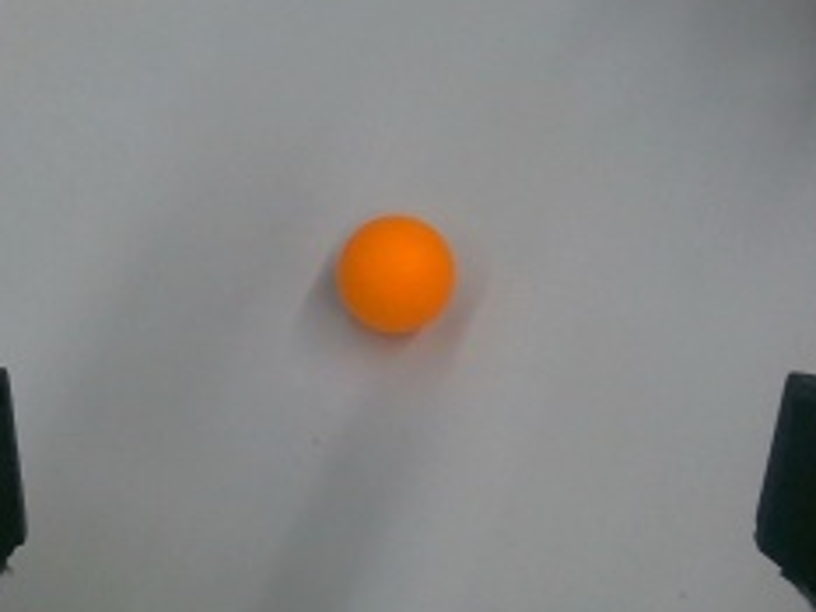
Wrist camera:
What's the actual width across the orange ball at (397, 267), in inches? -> 1.5 inches
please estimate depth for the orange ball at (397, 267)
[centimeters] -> 25.0 centimeters
